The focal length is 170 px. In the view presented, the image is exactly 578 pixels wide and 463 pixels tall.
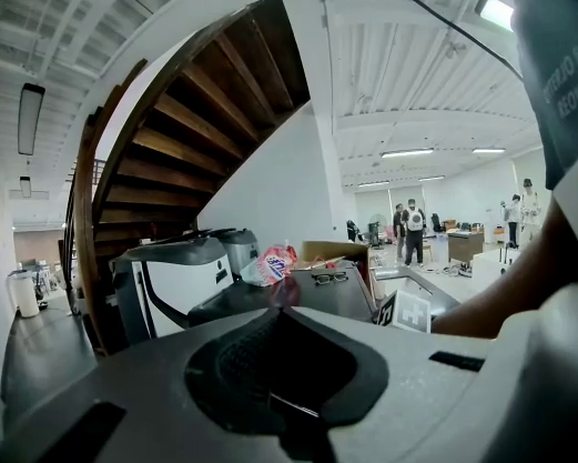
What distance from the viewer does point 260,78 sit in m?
1.13

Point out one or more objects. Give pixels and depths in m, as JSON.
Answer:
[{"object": "wooden staircase", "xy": [199, 121], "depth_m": 1.095}]

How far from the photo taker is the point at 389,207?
4.87 metres

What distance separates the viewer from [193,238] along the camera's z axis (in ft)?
2.86

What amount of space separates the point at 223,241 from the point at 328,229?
1110 millimetres

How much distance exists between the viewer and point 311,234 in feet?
6.14

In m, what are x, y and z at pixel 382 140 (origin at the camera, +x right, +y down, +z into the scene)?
(1.953, -1.865, 2.995)

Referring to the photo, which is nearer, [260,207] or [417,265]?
[260,207]

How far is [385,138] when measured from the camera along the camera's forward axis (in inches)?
113.96

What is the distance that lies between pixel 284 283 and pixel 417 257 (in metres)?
4.60

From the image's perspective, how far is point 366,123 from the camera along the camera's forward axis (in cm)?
214.1

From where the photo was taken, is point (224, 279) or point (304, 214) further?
point (304, 214)

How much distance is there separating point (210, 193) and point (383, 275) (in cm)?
211.0

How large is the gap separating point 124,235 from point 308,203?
2078 millimetres

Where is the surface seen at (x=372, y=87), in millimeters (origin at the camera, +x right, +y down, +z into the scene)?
(1042, -1739, 1546)

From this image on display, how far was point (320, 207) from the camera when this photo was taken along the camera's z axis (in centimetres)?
182.6

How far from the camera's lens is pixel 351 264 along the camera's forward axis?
1.30 m

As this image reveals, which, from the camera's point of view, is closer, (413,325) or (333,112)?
(413,325)
